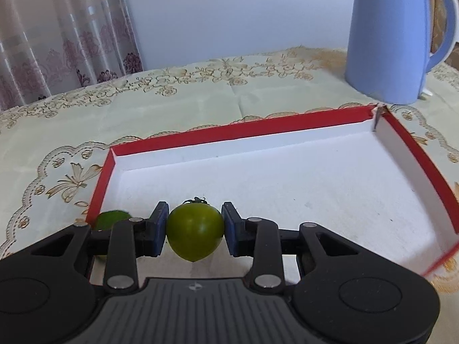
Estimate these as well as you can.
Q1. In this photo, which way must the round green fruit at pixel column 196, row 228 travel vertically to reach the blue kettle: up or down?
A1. Up

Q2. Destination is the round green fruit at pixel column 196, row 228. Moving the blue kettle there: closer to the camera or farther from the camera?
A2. Closer

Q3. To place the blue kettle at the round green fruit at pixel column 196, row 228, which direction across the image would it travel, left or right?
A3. Left

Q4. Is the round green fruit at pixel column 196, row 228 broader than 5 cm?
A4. No

